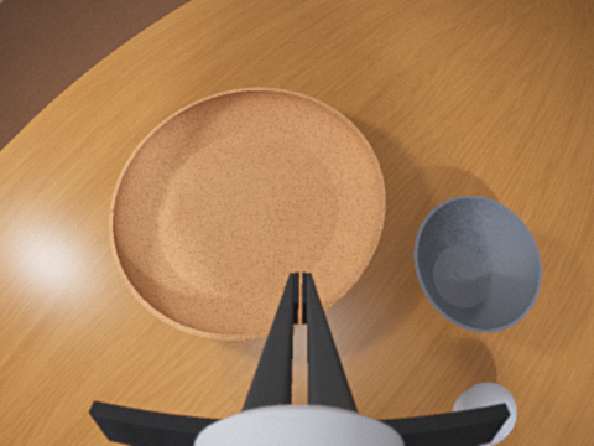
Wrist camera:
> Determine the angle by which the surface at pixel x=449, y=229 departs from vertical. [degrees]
33 deg
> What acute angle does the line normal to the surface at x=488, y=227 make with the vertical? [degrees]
59 deg
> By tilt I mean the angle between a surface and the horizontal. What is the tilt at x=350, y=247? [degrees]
30 deg
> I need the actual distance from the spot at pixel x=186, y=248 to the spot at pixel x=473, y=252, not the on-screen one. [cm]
20.1 centimeters
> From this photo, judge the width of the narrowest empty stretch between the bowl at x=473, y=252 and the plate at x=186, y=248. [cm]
2.3 centimeters
